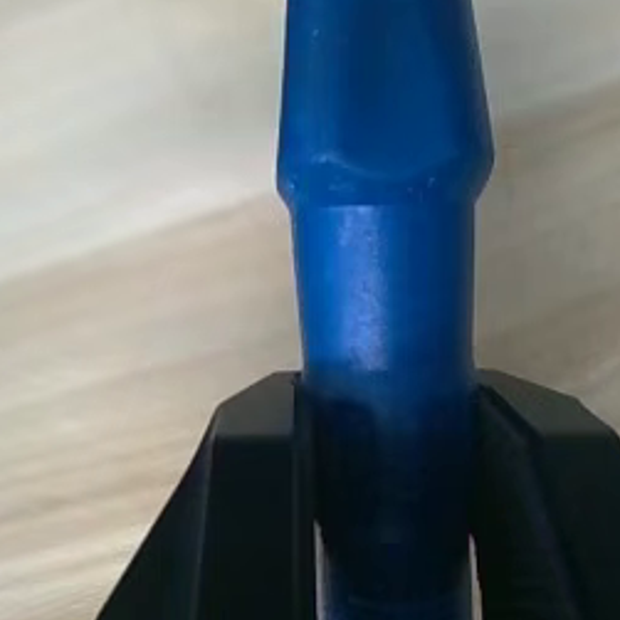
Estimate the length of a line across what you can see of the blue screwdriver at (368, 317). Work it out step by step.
Real size ~ 1.6 cm
Edges: (299, 318), (469, 316)
Apparent size = sqrt((469 - 299)**2 + (318 - 316)**2) = 170 px
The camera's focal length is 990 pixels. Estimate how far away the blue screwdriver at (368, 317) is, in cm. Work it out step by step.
Distance from the camera = focal length * real size / apparent size = 990 * 1.6 / 170 = 9.3 cm
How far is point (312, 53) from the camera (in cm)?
9.2
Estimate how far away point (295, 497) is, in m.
0.073
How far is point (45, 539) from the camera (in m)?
0.192
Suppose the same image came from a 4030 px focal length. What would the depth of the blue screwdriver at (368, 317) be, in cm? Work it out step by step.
Distance from the camera = focal length * real size / apparent size = 4030 * 1.6 / 170 = 37.9 cm
